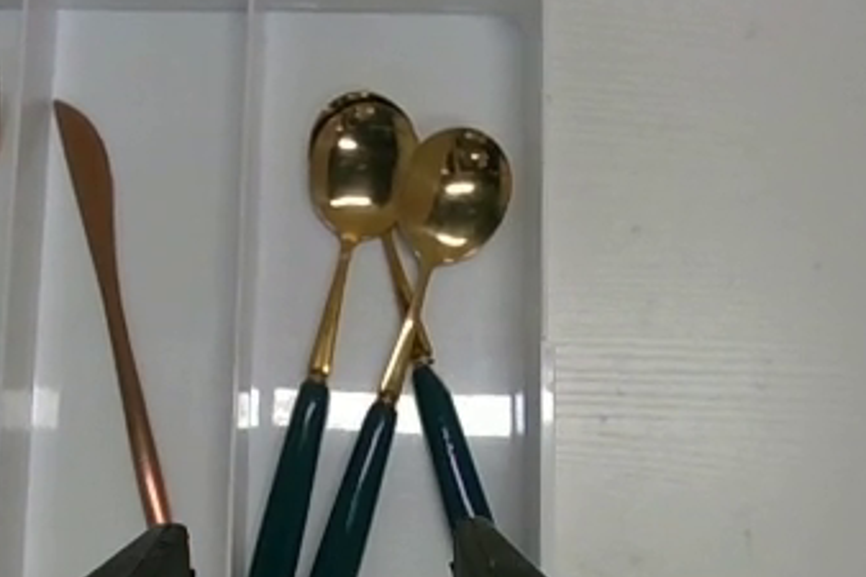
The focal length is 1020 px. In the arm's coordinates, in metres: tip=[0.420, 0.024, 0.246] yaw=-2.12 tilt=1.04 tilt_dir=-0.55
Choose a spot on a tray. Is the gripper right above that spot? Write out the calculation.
Tray: pixel (206, 60)
Spot straight below the gripper: (353, 565)
Offset right in the picture ≈ -0.053 m
Offset up in the picture ≈ 0.189 m
Picture right, in the arm's axes = (cos(yaw), sin(yaw)) = (cos(-2.12), sin(-2.12)) = (-0.522, -0.853)
Picture up, in the arm's axes = (-sin(yaw), cos(yaw)) = (0.853, -0.522)
Move = offset right × picture right + offset up × picture up = -0.053 × (-0.522, -0.853) + 0.189 × (0.853, -0.522) = (0.189, -0.053) m
Target = tip + move = (0.420, 0.024) + (0.189, -0.053) = (0.609, -0.029) m
Distance to move = √(0.189² + (-0.053)²) = 0.196 m
Lined up (within 0.02 m)? 0.196 ≥ 0.02, so no
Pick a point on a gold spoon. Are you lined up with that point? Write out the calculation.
Gold spoon: pixel (365, 142)
Spot straight below the gripper: (353, 565)
Offset right in the picture ≈ 0.006 m
Offset up in the picture ≈ 0.145 m
Picture right, in the arm's axes = (cos(yaw), sin(yaw)) = (cos(-2.12), sin(-2.12)) = (-0.522, -0.853)
Picture up, in the arm's axes = (-sin(yaw), cos(yaw)) = (0.853, -0.522)
Move = offset right × picture right + offset up × picture up = 0.006 × (-0.522, -0.853) + 0.145 × (0.853, -0.522) = (0.121, -0.081) m
Target = tip + move = (0.420, 0.024) + (0.121, -0.081) = (0.541, -0.057) m
Distance to move = √(0.121² + (-0.081)²) = 0.146 m
Lined up (within 0.02 m)? 0.146 ≥ 0.02, so no
